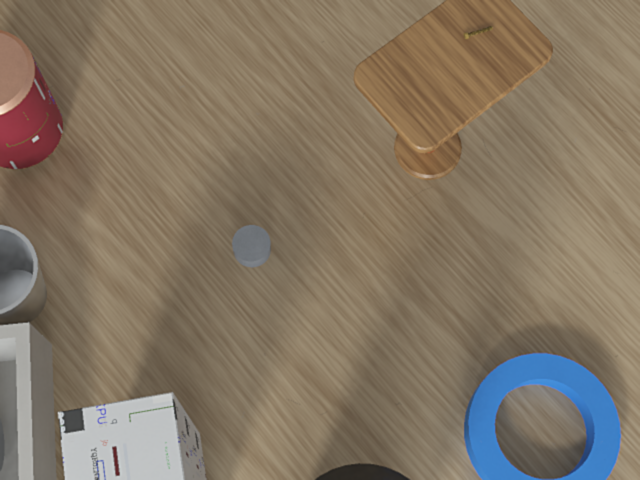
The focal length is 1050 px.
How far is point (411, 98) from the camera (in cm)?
73.1
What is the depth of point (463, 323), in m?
0.846
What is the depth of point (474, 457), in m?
0.794
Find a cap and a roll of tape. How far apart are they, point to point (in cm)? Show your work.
Cap: pixel (251, 246), depth ≈ 84.5 cm
Roll of tape: pixel (561, 380), depth ≈ 81.0 cm
Difference in the image plane ≈ 26.1 cm
Depth difference = 84.5 - 81.0 = 3.5 cm
Total distance = √(difference in the image plane² + depth difference²) = √(26.1² + 3.5²) = 26.3 cm
